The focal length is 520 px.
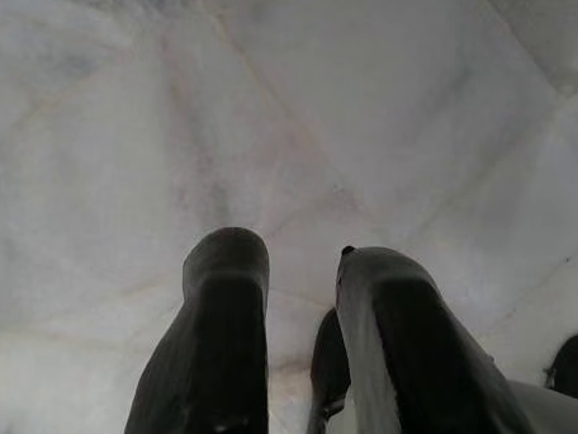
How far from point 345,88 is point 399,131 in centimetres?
8.6

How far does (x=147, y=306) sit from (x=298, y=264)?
19.1 cm

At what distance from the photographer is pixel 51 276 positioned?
62.5cm

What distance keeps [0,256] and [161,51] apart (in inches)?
12.90

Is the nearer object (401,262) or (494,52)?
(401,262)

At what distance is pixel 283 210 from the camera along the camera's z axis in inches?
25.12

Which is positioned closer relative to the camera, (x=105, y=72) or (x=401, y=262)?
(x=401, y=262)

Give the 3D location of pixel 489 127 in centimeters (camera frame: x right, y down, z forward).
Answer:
(24.8, -11.1, 65.3)

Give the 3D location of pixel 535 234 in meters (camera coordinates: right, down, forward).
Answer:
(0.298, 0.020, 0.646)

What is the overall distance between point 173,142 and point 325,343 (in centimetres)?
30.7

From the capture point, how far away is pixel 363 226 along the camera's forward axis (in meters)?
0.64

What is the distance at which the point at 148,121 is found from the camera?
63.8 cm

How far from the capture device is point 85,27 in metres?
0.64

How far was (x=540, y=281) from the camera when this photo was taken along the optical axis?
643 millimetres

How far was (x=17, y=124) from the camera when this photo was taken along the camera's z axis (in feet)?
2.08

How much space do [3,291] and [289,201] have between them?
0.37m

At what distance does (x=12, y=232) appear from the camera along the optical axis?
2.056 ft

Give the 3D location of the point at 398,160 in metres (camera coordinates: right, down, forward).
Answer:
(0.134, -0.070, 0.646)

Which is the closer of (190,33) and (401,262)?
(401,262)

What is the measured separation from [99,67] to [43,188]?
6.62 inches

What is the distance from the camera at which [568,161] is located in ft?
2.15
